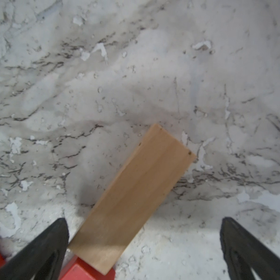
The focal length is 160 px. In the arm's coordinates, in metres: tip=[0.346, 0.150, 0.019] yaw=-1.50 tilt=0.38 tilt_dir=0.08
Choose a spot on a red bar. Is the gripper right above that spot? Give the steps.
Red bar: at (82, 271)
Going straight down, the gripper lands at: (140, 228)
Offset right in the picture: about -0.036 m
Offset up in the picture: about -0.025 m
Picture right, in the arm's axes = (cos(yaw), sin(yaw)) = (cos(-1.50), sin(-1.50)) = (0.071, -0.997)
Picture up, in the arm's axes = (-sin(yaw), cos(yaw)) = (0.997, 0.071)
Move = offset right * picture right + offset up * picture up = -0.036 * (0.071, -0.997) + (-0.025) * (0.997, 0.071) = (-0.027, 0.034) m
Target = tip + move = (0.346, 0.150) + (-0.027, 0.034) = (0.319, 0.184) m
Distance to move = sqrt((-0.027)^2 + 0.034^2) = 0.043 m
Lined up (within 0.02 m)? 0.043 >= 0.02, so no
